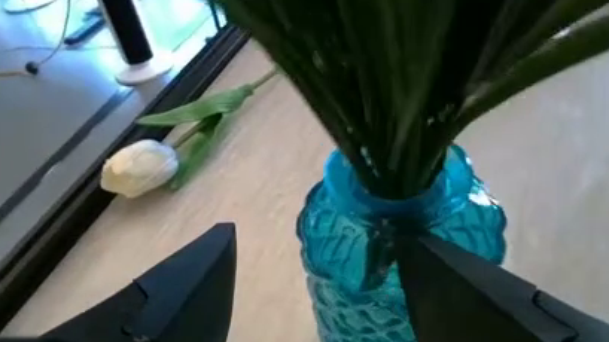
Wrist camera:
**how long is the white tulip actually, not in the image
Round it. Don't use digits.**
Two inches.

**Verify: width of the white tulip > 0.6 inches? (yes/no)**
Yes.

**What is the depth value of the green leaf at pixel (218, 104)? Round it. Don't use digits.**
Fourteen inches.

